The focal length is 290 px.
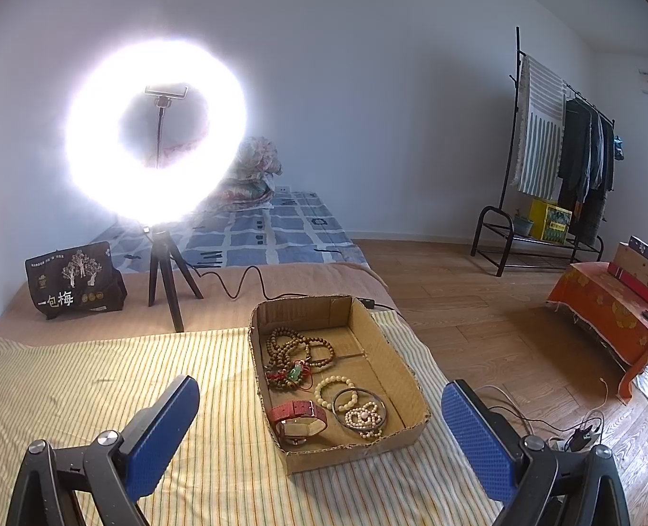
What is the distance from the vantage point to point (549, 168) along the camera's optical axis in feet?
4.911

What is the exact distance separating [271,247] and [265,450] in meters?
0.653

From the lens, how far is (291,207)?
134.9 cm

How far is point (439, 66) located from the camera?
149.4cm

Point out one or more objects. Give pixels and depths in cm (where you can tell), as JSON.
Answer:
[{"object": "green pendant", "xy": [297, 372], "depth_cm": 38.1}, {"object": "red-strapped watch", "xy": [299, 418]}, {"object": "small pearl bracelet", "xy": [364, 419]}, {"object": "yellow striped cloth", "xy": [163, 390]}, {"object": "cream bead bracelet", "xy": [337, 390]}, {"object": "tripod", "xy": [168, 285], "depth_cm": 46.0}]

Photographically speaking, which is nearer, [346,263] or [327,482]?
[327,482]

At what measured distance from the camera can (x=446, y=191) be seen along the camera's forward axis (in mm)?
1899

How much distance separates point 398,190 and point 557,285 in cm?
115.1

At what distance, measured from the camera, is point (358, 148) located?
169.7cm

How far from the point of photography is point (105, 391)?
307 mm

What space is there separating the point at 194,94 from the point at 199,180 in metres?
0.141

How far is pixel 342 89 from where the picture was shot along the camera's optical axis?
1519 millimetres

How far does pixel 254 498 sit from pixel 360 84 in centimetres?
187.1

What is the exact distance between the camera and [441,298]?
129.6cm

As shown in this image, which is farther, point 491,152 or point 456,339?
point 491,152

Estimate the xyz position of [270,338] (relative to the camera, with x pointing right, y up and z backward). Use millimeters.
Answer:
(-83, -117, -443)

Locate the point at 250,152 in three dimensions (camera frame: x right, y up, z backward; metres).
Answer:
(-0.297, 0.458, -1.121)

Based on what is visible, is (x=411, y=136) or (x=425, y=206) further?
(x=425, y=206)
